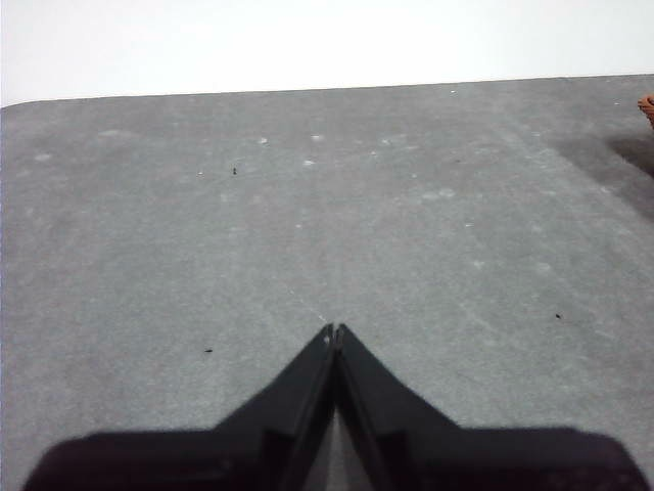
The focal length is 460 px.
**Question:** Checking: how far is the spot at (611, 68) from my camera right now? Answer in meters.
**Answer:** About 0.727 meters.

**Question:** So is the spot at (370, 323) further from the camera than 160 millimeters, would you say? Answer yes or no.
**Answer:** yes

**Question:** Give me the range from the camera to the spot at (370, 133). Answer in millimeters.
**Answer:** Close to 548 millimeters.

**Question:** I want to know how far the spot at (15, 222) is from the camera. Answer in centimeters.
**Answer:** Roughly 38.8 centimeters.

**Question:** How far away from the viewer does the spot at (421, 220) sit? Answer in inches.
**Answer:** Depth: 15.3 inches.

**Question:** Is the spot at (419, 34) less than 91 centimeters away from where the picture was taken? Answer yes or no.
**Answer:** yes

